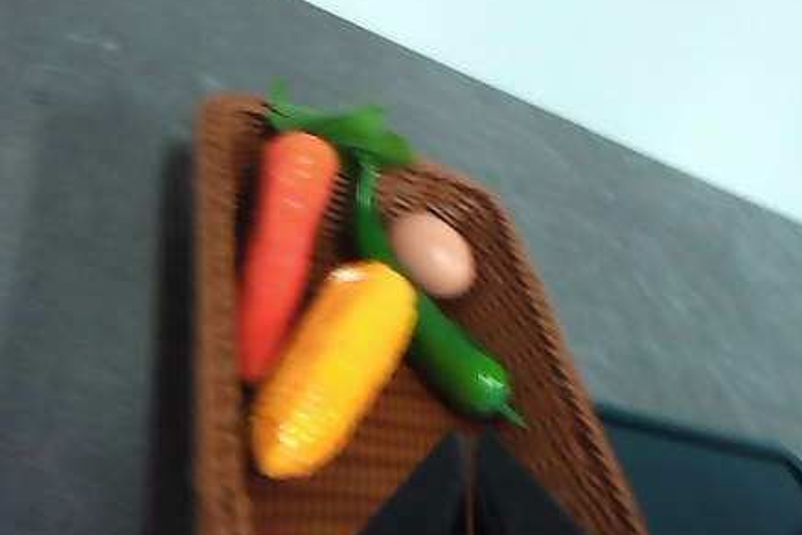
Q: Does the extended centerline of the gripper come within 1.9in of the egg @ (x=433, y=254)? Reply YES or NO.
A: NO
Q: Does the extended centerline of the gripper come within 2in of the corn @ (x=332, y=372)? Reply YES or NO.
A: NO
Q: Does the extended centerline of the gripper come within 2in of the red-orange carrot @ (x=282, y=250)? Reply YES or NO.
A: NO
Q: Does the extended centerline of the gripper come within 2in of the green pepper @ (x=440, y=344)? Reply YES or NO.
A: NO
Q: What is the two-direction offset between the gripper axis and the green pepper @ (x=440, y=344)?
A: left: 0.016m / down: 0.124m
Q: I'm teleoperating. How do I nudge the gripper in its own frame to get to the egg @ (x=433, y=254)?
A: left: 0.022m / down: 0.095m / forward: 0.338m
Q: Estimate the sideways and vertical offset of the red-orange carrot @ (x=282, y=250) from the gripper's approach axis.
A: left: 0.090m / down: 0.067m
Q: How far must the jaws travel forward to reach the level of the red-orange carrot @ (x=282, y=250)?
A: 0.266m
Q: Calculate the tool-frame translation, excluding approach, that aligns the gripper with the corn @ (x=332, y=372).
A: left: 0.058m / down: 0.095m
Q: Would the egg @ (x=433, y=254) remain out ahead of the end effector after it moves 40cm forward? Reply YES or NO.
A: NO
